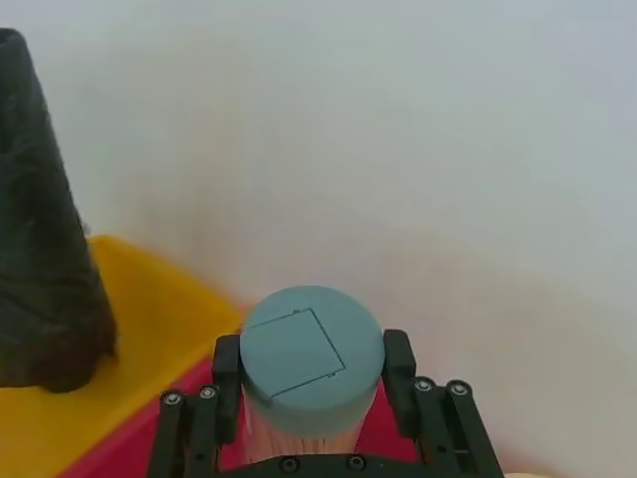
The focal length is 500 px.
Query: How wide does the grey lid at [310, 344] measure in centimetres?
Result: About 4.7 centimetres.
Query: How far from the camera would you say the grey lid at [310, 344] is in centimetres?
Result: About 17.1 centimetres.
